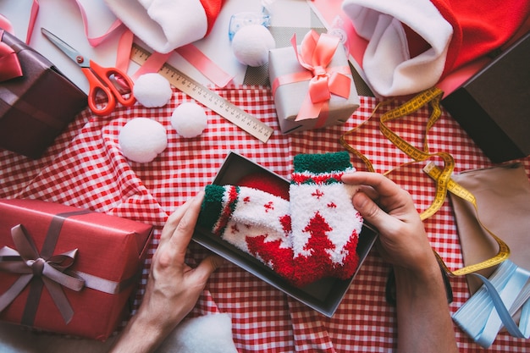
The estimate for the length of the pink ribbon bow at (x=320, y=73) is 9.5 cm.
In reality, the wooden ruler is 2.0 cm wide.
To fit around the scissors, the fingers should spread 5.7 cm.
